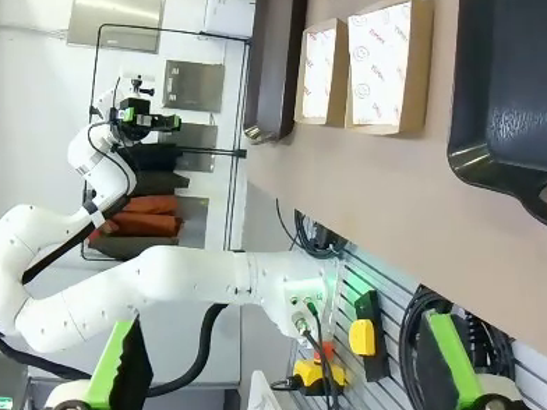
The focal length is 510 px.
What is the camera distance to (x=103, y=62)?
4071 mm

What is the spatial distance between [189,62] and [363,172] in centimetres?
395.8

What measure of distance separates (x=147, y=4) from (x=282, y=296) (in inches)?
150.37

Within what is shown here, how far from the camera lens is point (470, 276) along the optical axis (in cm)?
40.7

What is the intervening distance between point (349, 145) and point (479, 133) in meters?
0.275

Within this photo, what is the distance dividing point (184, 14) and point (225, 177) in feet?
4.953

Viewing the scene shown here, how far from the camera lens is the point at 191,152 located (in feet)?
14.281

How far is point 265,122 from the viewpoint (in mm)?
963

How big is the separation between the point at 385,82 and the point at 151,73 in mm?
3991

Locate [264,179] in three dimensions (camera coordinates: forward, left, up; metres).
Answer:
(1.019, 0.018, 0.052)

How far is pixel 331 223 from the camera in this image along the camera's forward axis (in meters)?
0.696

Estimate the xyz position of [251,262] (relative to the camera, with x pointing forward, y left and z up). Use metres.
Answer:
(1.016, 0.044, -0.117)

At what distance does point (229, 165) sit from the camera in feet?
14.717

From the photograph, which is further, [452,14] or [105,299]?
[105,299]

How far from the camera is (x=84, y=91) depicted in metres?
4.046

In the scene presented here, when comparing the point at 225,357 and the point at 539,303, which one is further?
the point at 225,357

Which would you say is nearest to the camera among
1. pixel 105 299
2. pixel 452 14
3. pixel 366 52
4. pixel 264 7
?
pixel 452 14

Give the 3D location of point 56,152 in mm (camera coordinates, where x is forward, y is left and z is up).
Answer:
(4035, 1854, 436)

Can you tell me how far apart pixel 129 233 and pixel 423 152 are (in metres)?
3.818

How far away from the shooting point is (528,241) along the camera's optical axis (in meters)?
0.345

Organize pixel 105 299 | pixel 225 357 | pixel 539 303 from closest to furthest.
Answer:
1. pixel 539 303
2. pixel 105 299
3. pixel 225 357

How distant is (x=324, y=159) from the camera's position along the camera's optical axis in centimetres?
72.9

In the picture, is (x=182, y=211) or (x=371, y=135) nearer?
(x=371, y=135)
